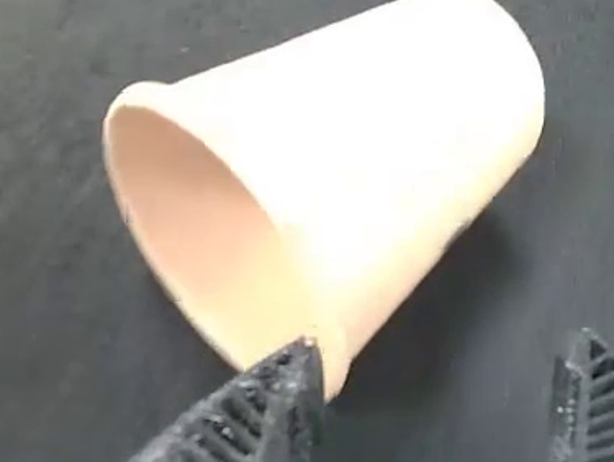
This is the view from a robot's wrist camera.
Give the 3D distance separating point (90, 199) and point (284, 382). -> 10.7 centimetres.
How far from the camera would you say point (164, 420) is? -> 18.7 centimetres.
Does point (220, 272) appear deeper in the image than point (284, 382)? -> Yes.
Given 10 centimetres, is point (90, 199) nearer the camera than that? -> No.
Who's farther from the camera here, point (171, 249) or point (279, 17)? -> Point (279, 17).
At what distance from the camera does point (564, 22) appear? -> 24.5 centimetres.
